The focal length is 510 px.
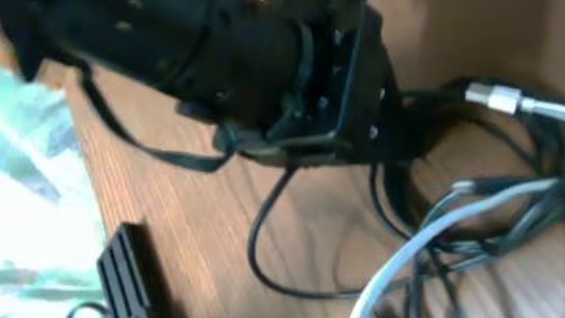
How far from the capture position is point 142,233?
0.510 metres

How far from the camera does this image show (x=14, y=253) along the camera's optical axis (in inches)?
38.19

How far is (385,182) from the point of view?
1.045ft

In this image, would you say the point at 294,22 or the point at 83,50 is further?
the point at 294,22

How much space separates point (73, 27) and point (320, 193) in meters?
0.215

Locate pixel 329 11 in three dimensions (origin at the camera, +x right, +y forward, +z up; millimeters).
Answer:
(23, 245, 70)

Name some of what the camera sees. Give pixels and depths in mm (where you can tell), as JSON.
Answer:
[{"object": "silver plug", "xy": [491, 100], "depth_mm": 273}, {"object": "white cable", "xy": [460, 214]}]

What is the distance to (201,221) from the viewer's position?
1.469 feet

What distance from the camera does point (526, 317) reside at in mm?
235

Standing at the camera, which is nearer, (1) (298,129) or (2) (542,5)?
(1) (298,129)

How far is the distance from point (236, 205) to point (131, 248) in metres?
0.134

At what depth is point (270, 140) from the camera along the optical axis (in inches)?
9.39

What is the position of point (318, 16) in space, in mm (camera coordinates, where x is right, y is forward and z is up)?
(18, 244, 67)

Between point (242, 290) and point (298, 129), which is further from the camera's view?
point (242, 290)

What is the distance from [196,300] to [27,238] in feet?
2.192

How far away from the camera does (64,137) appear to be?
34.69 inches

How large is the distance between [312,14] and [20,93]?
2.289 feet

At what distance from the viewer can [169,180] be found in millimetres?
502
